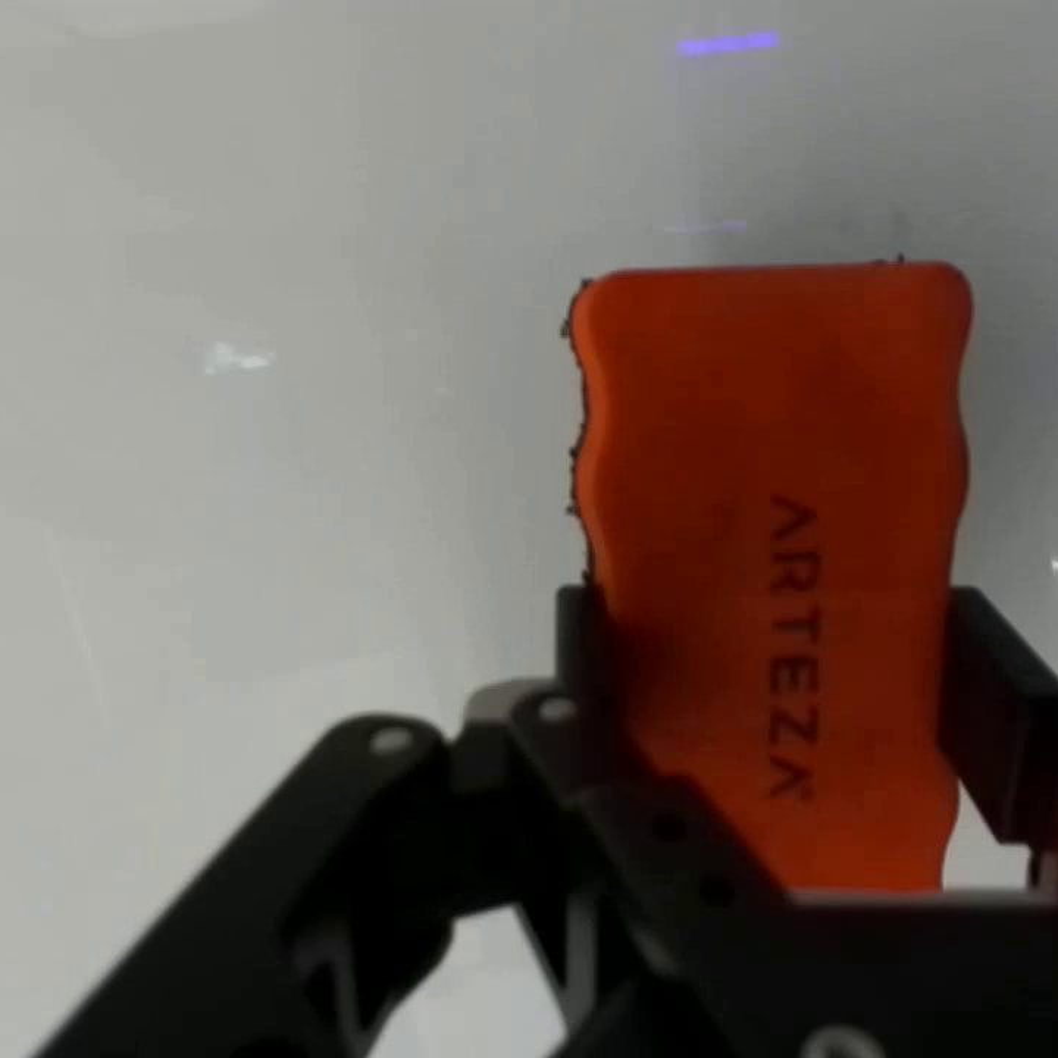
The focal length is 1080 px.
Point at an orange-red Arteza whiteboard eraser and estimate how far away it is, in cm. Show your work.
Position in the image: (770, 450)
Opposite edges: (591, 576), (948, 576)
Size in pixels = 948 - 591 = 357 px
Real size ≈ 5.0 cm
Distance from the camera = focal length · real size / size in pixels = 1080 · 5.0 / 357 = 15.1 cm
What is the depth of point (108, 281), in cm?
18.8
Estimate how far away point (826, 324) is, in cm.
14.4
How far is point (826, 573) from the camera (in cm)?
15.0
